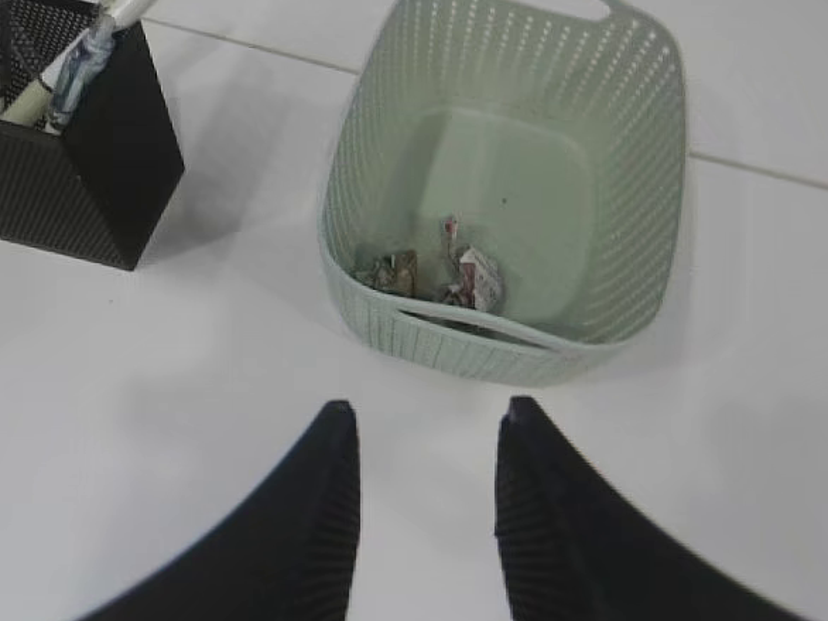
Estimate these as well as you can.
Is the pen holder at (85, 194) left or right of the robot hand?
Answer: Left, no doubt.
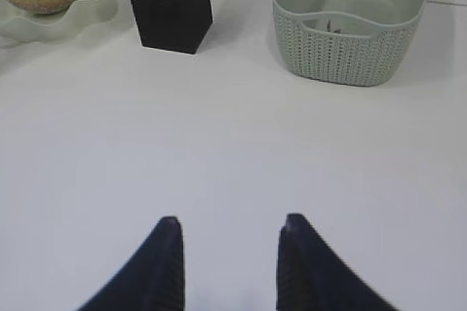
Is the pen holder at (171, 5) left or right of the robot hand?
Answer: Left, no doubt.
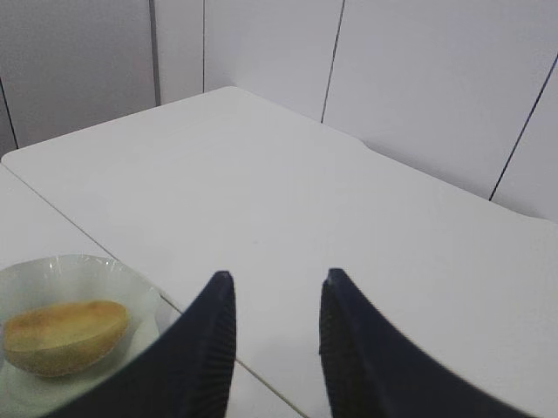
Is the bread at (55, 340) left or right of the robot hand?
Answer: Left, no doubt.
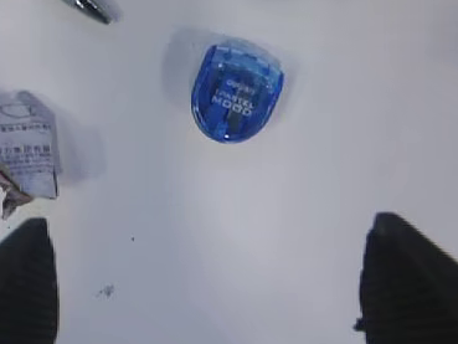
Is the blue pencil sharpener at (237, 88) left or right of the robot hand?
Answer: Right, no doubt.
